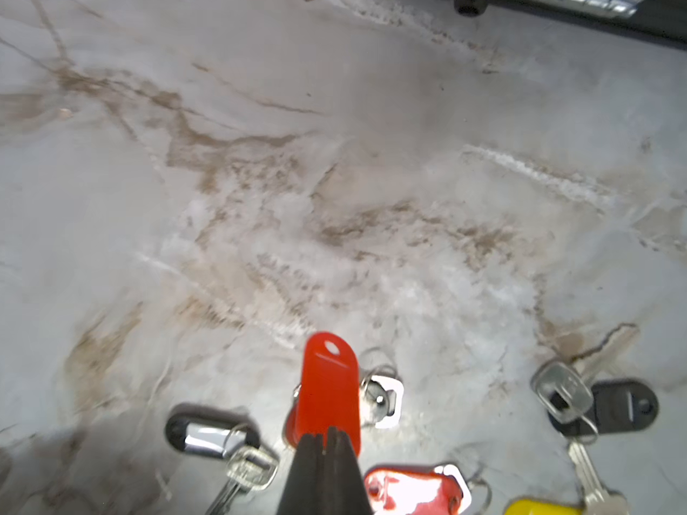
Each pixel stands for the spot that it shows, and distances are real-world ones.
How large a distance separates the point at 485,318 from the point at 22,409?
0.242 metres

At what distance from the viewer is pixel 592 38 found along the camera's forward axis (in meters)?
0.152

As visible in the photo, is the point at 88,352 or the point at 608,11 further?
the point at 88,352

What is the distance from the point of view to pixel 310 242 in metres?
0.169

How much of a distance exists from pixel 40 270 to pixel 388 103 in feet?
0.602

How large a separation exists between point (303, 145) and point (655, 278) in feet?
0.548

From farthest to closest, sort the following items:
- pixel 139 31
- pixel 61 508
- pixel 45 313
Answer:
pixel 61 508, pixel 45 313, pixel 139 31

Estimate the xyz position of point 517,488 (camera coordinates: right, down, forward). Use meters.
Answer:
(0.087, 0.108, 0.191)

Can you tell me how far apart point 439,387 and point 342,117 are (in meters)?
0.127

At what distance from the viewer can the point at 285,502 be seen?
7.2 cm

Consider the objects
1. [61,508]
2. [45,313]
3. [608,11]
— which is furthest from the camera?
[61,508]

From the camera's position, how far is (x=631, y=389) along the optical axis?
7.00 inches

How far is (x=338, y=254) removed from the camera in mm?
170

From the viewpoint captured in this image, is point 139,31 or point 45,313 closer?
point 139,31

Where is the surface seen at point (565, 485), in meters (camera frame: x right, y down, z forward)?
(0.110, 0.106, 0.190)

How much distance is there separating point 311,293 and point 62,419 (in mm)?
149

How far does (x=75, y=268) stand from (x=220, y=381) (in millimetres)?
88

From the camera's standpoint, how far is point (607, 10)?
0.417 ft

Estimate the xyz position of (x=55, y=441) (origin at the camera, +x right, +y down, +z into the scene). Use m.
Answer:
(-0.155, 0.092, 0.190)

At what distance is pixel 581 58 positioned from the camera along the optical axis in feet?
0.504

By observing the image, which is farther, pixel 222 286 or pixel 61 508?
pixel 61 508

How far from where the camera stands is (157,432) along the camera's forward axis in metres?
0.188

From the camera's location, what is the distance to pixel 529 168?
16.2 centimetres
